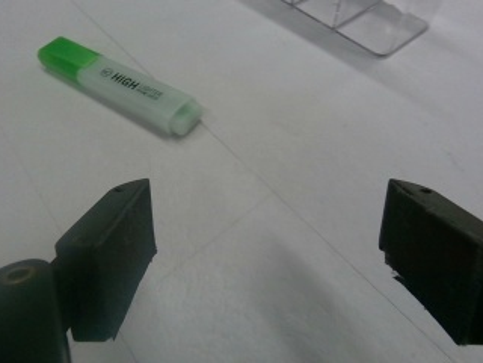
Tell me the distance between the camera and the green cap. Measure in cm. 20.2
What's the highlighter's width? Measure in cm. 2.5
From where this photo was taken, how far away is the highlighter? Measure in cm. 17.8
